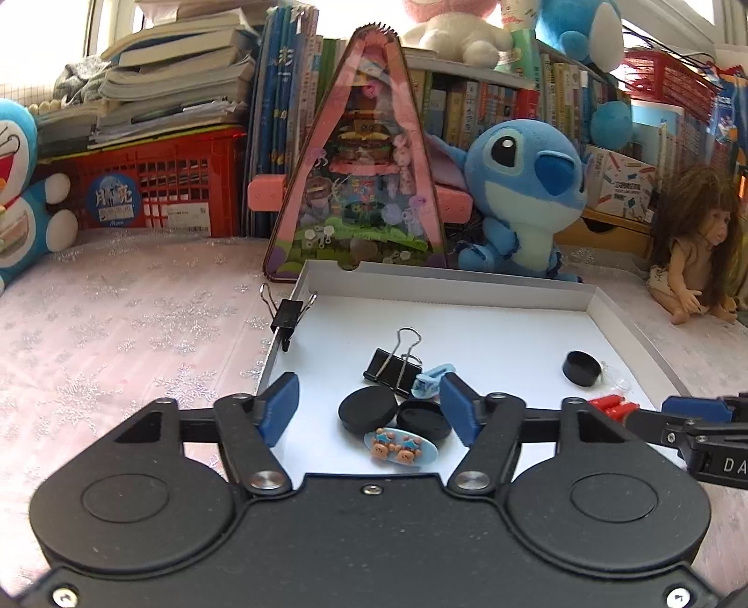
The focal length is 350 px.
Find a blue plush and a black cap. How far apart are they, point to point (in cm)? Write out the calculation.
Blue plush: pixel (523, 171), depth ≈ 29.8 cm
Black cap: pixel (370, 408), depth ≈ 18.8 cm
Offset across the image ≈ 23.3 cm
Depth offset = 29.8 - 18.8 = 11.0 cm
Straight-line distance = √(offset across the image² + depth offset²) = √(23.3² + 11.0²) = 25.8 cm
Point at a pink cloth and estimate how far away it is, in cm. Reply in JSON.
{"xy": [125, 319], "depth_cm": 24.4}
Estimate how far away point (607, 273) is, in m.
0.418
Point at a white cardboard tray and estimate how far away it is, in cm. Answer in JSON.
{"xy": [507, 332], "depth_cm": 28.8}
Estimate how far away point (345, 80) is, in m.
0.249
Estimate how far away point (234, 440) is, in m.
0.073
